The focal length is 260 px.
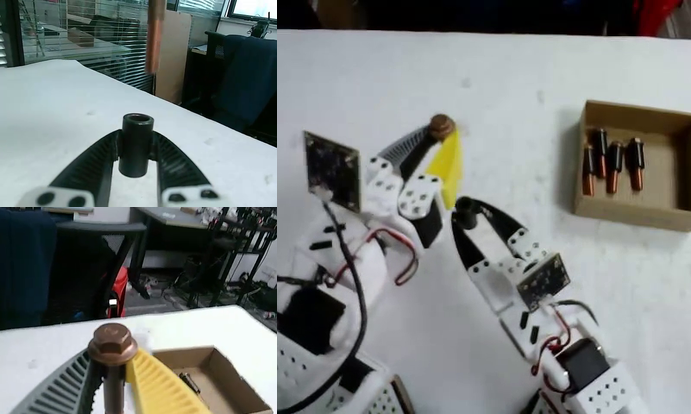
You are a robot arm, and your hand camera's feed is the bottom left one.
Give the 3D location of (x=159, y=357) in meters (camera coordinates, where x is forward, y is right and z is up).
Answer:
(0.427, 0.034, -0.075)

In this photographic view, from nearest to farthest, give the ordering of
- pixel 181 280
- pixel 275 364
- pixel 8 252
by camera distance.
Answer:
1. pixel 8 252
2. pixel 275 364
3. pixel 181 280

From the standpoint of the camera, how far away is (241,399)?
41.0cm

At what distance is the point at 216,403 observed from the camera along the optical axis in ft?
1.36

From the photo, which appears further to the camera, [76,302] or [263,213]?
[263,213]

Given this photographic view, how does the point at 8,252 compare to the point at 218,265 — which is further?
the point at 218,265

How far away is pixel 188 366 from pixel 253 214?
184.6 centimetres

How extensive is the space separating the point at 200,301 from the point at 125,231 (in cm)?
175.1

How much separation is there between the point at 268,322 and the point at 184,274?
0.79 m

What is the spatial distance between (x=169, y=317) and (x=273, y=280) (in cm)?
224.1

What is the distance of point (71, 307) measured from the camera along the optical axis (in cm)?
66.1

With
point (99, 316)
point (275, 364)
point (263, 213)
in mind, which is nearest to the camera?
point (275, 364)

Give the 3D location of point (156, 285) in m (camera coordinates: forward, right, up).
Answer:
(2.215, 0.151, 0.214)

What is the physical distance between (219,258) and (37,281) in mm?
1976

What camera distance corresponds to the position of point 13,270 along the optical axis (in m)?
0.42

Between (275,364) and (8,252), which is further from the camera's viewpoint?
(275,364)

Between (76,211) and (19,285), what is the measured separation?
1.03 metres

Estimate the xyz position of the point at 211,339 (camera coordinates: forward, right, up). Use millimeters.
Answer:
(566, 153, -62)

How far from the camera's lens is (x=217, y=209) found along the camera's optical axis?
6.968 feet

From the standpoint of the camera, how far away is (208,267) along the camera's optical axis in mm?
2219

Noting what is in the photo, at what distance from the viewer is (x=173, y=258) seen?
2410 mm

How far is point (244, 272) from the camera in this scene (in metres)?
2.74

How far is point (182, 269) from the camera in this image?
2.53 m
